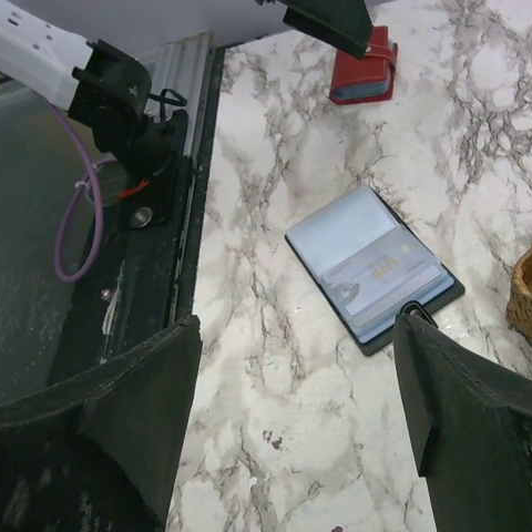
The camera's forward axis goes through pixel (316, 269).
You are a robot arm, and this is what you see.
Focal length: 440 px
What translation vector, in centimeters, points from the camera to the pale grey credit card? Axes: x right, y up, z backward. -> [7.1, 0.8, -39.1]
